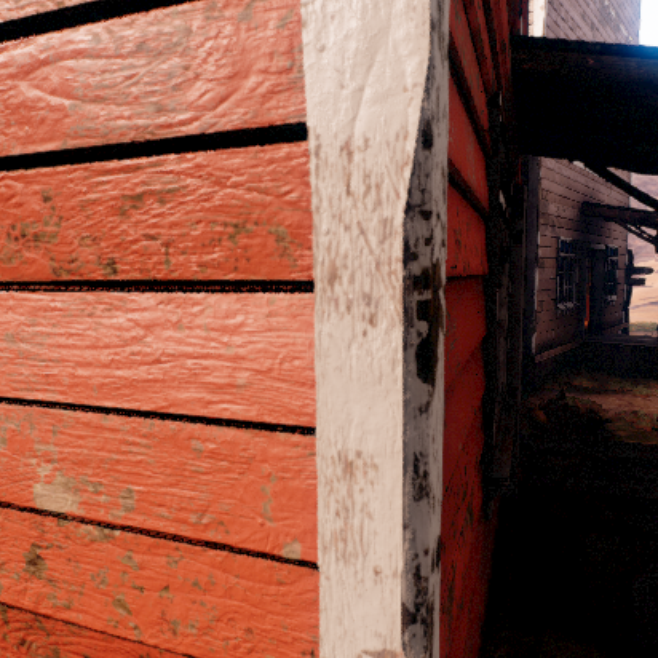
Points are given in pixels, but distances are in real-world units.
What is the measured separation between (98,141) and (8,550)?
81cm

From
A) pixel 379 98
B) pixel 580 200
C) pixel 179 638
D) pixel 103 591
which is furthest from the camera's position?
pixel 580 200

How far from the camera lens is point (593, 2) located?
37.1 feet

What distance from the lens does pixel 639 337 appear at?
485 inches

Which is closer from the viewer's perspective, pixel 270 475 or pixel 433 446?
pixel 433 446

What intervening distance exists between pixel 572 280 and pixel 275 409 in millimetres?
12334

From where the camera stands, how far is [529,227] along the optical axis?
377 inches

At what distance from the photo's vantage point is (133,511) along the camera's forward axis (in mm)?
896

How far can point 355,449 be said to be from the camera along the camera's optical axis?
713 mm

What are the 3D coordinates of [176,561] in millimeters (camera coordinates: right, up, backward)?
(-261, -402, -890)

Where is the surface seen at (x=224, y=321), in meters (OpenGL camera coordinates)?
(-0.16, 0.01, -0.80)

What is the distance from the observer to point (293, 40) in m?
0.71

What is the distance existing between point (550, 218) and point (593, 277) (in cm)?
416

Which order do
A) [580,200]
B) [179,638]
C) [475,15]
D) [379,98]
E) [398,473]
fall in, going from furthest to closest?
1. [580,200]
2. [475,15]
3. [179,638]
4. [398,473]
5. [379,98]

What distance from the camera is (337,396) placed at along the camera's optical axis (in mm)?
712

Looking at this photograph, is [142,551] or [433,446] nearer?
[433,446]

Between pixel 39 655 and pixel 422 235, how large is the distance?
1.11 metres

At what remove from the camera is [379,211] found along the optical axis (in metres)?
0.67

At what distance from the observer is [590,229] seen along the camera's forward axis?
12282 millimetres

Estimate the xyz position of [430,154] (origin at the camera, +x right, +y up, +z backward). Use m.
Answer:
(0.13, 0.23, -0.66)

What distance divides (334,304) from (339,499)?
279 millimetres

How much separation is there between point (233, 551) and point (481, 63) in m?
1.48

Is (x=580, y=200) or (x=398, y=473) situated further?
(x=580, y=200)
